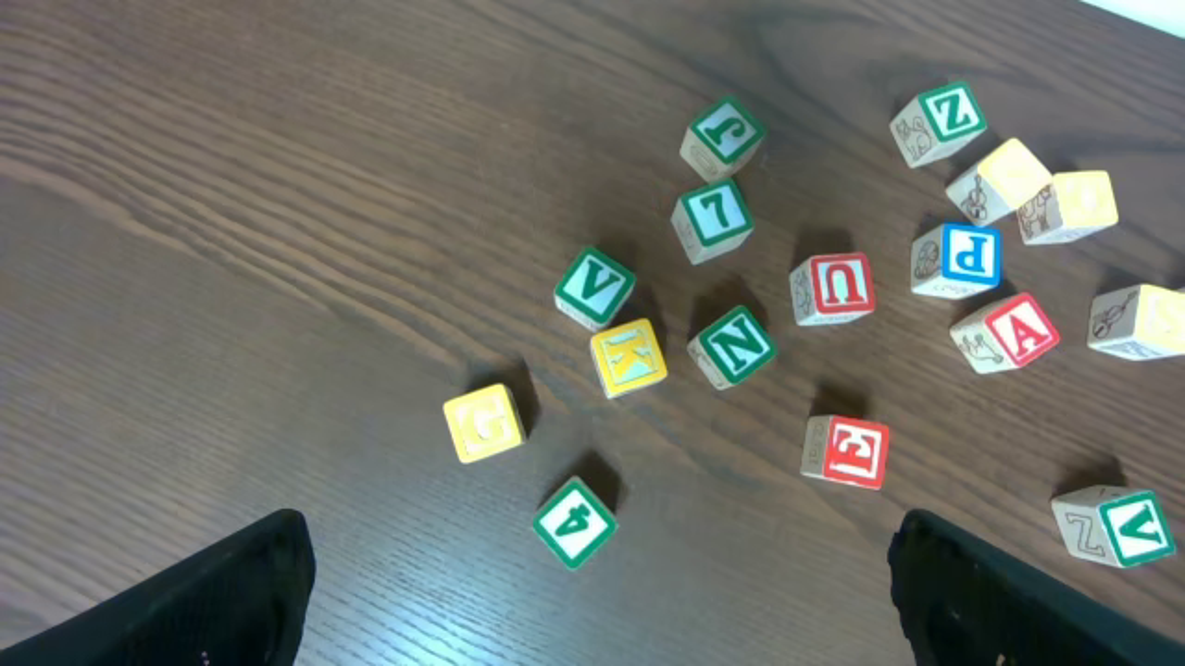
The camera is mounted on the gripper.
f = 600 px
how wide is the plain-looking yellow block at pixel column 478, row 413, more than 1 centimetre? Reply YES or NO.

YES

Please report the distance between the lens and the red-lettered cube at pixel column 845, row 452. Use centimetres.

It's about 28.3 centimetres away.

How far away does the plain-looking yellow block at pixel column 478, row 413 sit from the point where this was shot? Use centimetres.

Looks like 28.2 centimetres.

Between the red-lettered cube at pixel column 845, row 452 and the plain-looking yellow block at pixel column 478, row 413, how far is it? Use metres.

Close to 0.173 metres.

